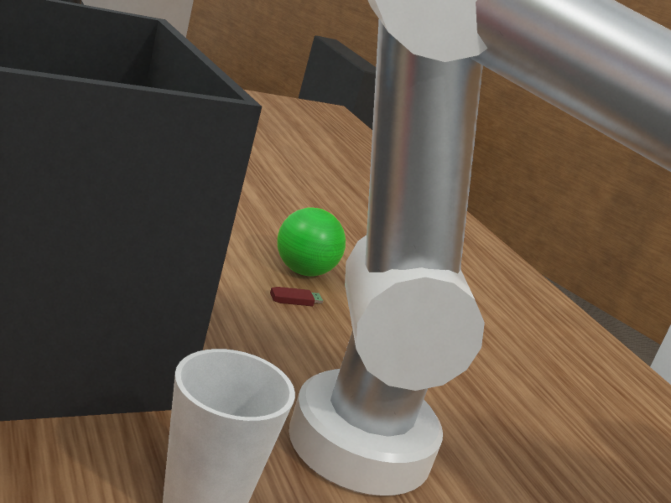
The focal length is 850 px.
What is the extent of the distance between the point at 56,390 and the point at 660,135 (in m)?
0.381

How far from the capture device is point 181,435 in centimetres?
45.2

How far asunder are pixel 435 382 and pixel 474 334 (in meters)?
0.040

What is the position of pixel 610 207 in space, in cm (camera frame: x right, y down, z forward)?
(89.6, -14.4, 275.7)

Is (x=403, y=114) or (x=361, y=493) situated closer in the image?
(x=403, y=114)

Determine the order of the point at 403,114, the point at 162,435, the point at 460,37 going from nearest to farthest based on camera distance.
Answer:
the point at 460,37
the point at 403,114
the point at 162,435

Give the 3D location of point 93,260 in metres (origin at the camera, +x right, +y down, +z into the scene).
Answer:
(-0.142, 0.005, 0.497)

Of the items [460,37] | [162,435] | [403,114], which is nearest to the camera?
[460,37]

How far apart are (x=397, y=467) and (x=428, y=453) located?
0.087ft

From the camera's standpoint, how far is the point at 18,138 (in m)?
0.444

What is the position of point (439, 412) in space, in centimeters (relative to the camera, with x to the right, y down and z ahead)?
(8.2, 12.7, 66.7)

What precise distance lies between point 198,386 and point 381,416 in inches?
5.04

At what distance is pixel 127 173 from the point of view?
48.1cm

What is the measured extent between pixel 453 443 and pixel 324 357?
12.9 centimetres

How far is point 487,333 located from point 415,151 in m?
0.386

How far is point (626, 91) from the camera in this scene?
413 millimetres

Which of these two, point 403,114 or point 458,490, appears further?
point 458,490

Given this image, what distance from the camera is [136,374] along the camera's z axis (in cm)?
55.0

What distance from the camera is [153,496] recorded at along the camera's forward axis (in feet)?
1.634

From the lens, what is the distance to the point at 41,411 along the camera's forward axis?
531 millimetres

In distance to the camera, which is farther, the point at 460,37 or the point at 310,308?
the point at 310,308

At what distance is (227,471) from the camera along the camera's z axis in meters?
0.453

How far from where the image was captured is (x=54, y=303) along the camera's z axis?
0.499 metres
